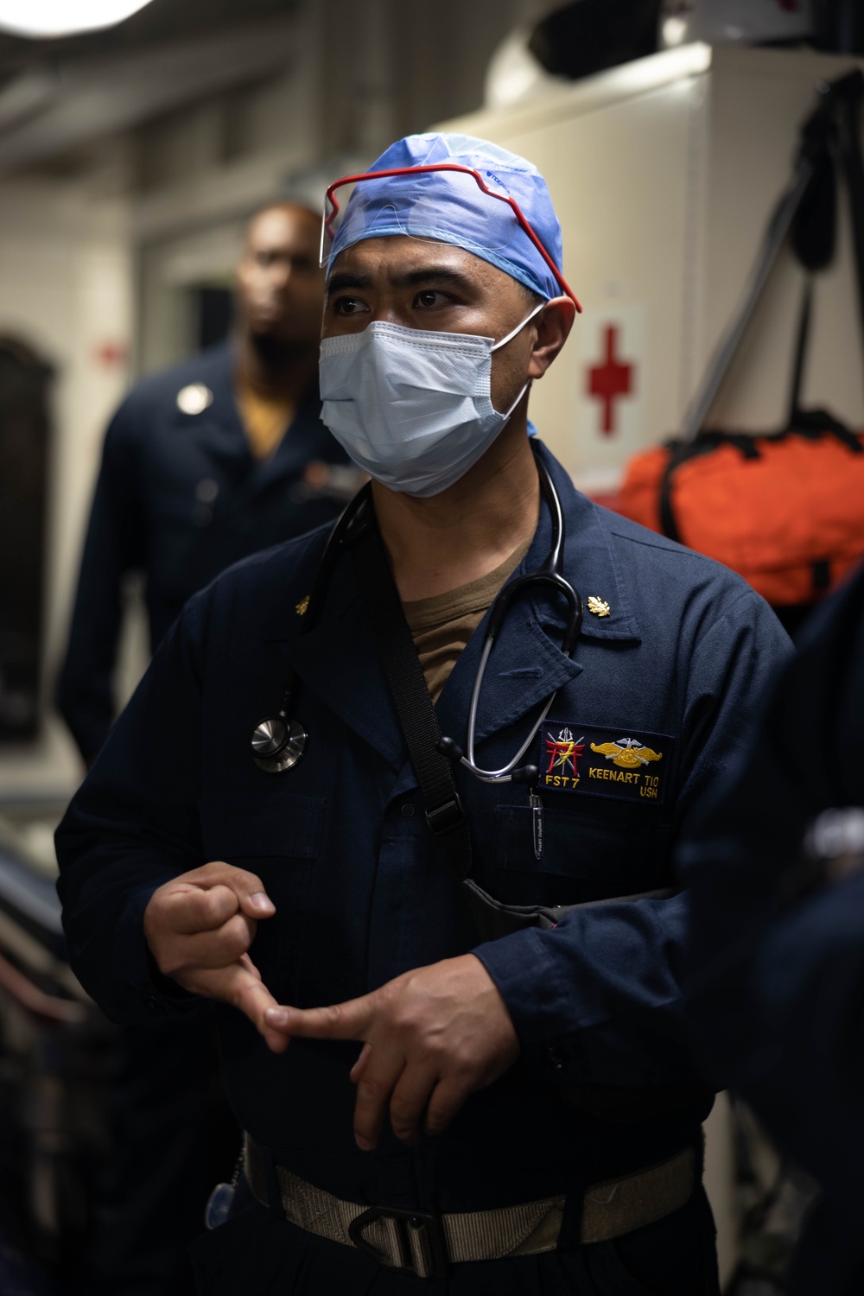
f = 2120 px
the white face mask at pixel [414, 401] physical width: 0.5 ft
farther from camera (the background person at pixel [209, 463] vs the black belt buckle at pixel [404, 1238]): the background person
true distance the black belt buckle at pixel [404, 1238] to the stethoscope at pixel [290, 733]: 1.4 ft
